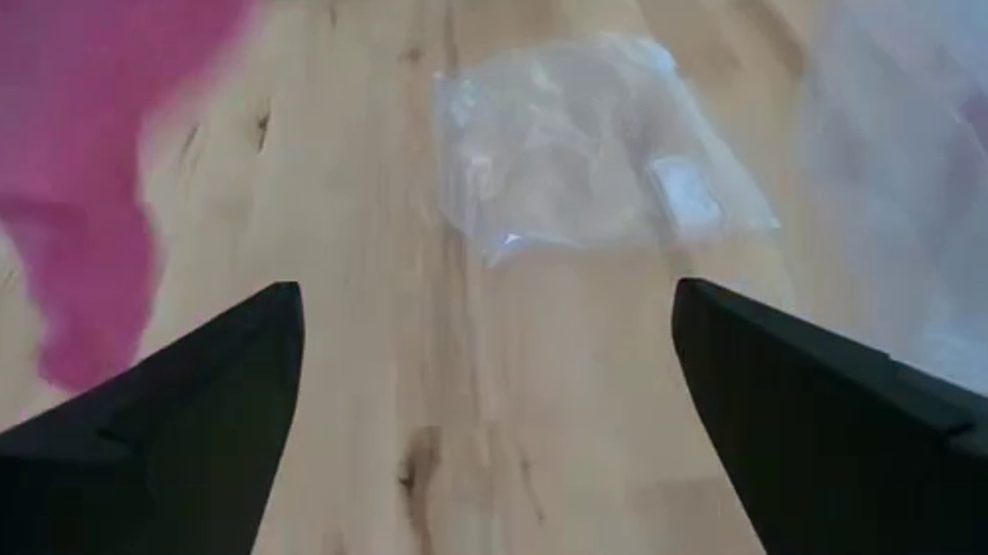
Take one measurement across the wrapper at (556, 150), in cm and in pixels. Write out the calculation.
True span: about 15.8 cm
Edge pixels: (439, 166), (717, 129)
Span in pixels = sqrt((717 - 439)^2 + (166 - 129)^2) = 280 px
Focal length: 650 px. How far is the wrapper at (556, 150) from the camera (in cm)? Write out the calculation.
Distance = focal length * true span / span in pixels = 650 * 15.8 / 280 = 36.7 cm
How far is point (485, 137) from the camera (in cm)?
38.8
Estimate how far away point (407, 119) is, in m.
0.412
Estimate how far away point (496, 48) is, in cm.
44.9
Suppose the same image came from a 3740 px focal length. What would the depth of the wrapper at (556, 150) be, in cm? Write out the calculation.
Distance = focal length * true span / span in pixels = 3740 * 15.8 / 280 = 211.0 cm
